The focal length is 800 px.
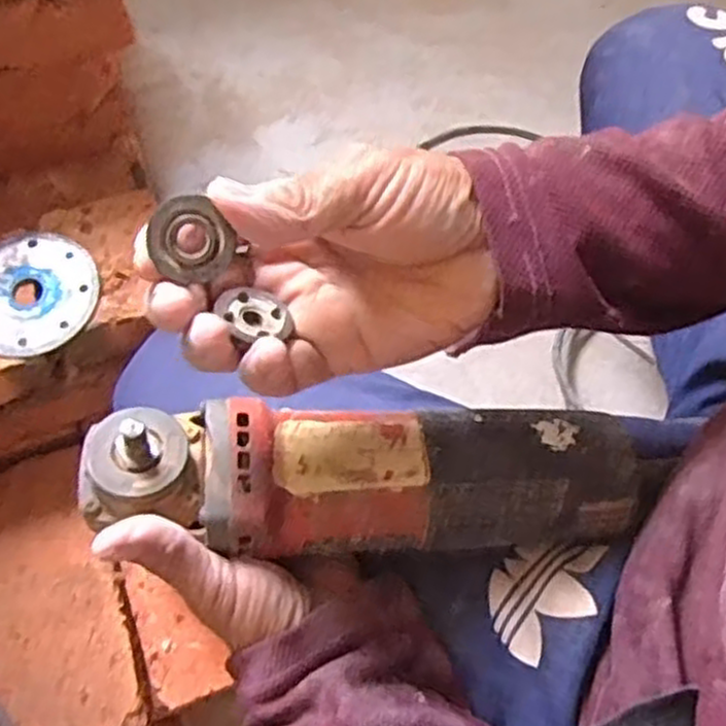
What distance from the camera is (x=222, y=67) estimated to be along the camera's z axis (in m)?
0.857

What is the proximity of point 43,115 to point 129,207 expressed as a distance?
0.296 feet

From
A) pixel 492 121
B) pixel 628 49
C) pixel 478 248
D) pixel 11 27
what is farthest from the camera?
pixel 492 121

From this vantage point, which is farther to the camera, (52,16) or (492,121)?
(492,121)

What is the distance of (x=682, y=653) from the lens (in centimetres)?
32.5

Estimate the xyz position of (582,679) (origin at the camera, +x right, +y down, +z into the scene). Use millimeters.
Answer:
(93, 134, 347)

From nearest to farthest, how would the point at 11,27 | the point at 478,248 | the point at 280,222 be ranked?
the point at 280,222, the point at 478,248, the point at 11,27

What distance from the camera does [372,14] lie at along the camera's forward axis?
0.909 metres

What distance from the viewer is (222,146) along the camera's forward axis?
2.611ft

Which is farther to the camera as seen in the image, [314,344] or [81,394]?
[81,394]

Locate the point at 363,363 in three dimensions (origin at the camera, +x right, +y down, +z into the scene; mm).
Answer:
(0, 0, 305)

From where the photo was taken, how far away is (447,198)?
0.282 m

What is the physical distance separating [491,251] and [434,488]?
0.108 meters

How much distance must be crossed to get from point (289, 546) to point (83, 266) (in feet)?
0.896

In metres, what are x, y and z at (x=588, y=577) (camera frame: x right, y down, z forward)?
(0.102, 0.097, 0.371)

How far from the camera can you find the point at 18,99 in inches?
20.77

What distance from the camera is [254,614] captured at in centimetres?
33.0

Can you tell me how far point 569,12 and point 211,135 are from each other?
413 millimetres

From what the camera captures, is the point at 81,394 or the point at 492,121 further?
the point at 492,121

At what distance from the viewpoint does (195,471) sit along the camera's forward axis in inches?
13.43

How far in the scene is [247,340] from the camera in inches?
11.29

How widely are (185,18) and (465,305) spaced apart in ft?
2.313

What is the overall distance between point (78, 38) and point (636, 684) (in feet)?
1.571
